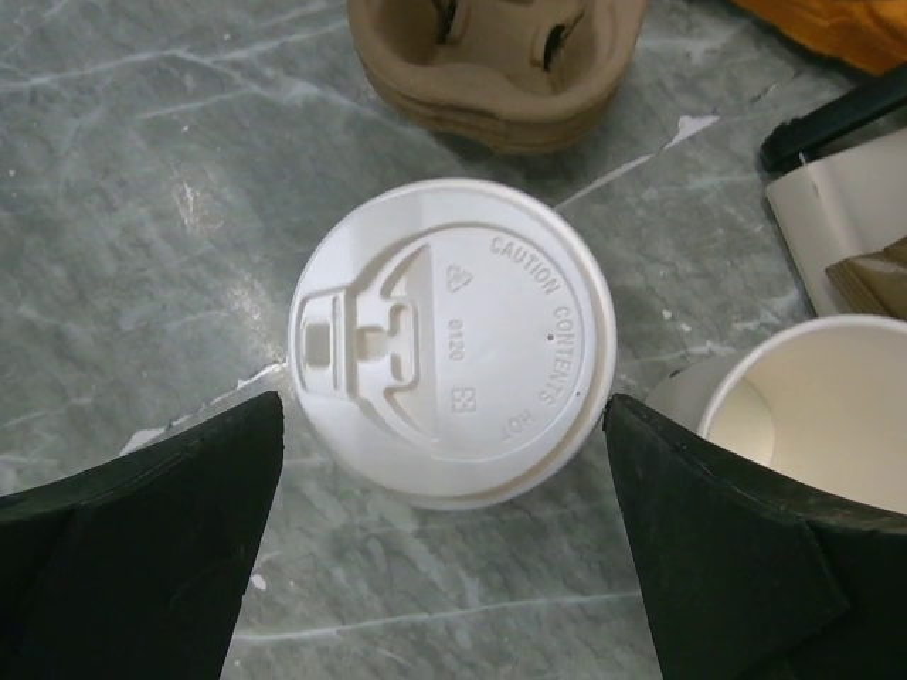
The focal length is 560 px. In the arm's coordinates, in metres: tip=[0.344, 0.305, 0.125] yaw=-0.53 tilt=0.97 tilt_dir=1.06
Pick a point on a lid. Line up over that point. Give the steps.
Lid: at (489, 347)
Going straight down, the gripper lands at: (444, 406)
Error right in the picture: about 0.012 m
Error up in the picture: about 0.015 m
Picture right, in the arm's axes = (cos(yaw), sin(yaw)) = (cos(-0.53), sin(-0.53)) = (0.863, -0.506)
Picture up, in the arm's axes = (-sin(yaw), cos(yaw)) = (0.506, 0.863)
Move = error right * picture right + error up * picture up = 0.012 * (0.863, -0.506) + 0.015 * (0.506, 0.863) = (0.018, 0.007) m
New position = tip + move = (0.344, 0.305) + (0.018, 0.007) = (0.362, 0.312) m
Length of the move = sqrt(0.018^2 + 0.007^2) = 0.019 m
Lined up before the move (within 0.02 m)? 0.019 < 0.02, so yes
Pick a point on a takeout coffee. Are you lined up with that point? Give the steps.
Takeout coffee: at (454, 340)
Going straight down, the gripper lands at: (444, 406)
Error right in the picture: about 0.003 m
Error up in the picture: about 0.017 m
Picture right, in the arm's axes = (cos(yaw), sin(yaw)) = (cos(-0.53), sin(-0.53)) = (0.863, -0.506)
Picture up, in the arm's axes = (-sin(yaw), cos(yaw)) = (0.506, 0.863)
Move = error right * picture right + error up * picture up = 0.003 * (0.863, -0.506) + 0.017 * (0.506, 0.863) = (0.011, 0.013) m
New position = tip + move = (0.344, 0.305) + (0.011, 0.013) = (0.355, 0.318) m
Length of the move = sqrt(0.011^2 + 0.013^2) = 0.017 m
Lined up (within 0.02 m)? 0.017 < 0.02, so yes
